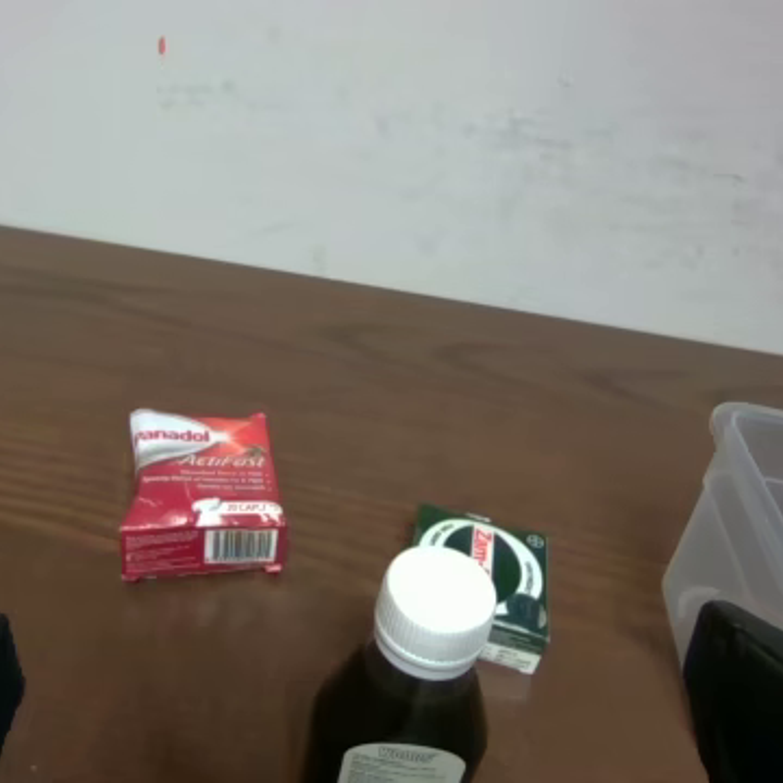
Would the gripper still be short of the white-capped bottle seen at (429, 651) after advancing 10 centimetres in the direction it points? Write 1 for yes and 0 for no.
0

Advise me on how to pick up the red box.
Grip it gently by its opposite sides so the thin cardboard isn't crushed.

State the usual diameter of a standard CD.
12 centimetres

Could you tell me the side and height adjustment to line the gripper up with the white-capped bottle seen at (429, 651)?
2.4 centimetres to the right / 6.2 centimetres down

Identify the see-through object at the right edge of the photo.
A clear plastic container

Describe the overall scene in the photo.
A few items sit on a brown wood-grain surface in front of a scuffed white wall. There is a red Panadol box, a dark bottle with a white cap, a small green box and part of a clear plastic container. Black gripper parts show at the lower left and right edges.

